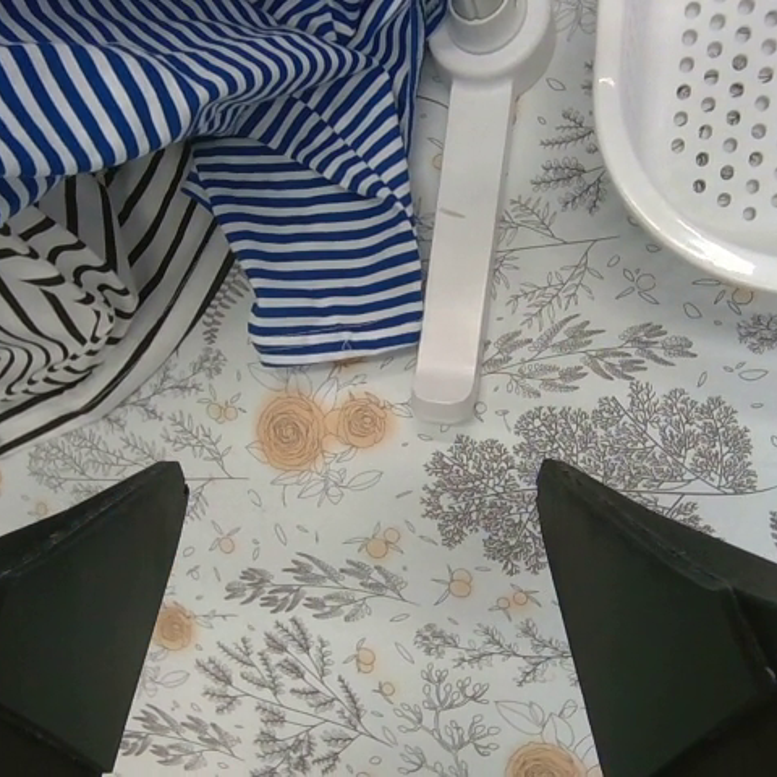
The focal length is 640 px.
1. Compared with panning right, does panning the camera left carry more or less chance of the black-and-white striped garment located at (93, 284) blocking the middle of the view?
more
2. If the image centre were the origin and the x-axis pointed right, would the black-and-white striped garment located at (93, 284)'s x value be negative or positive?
negative
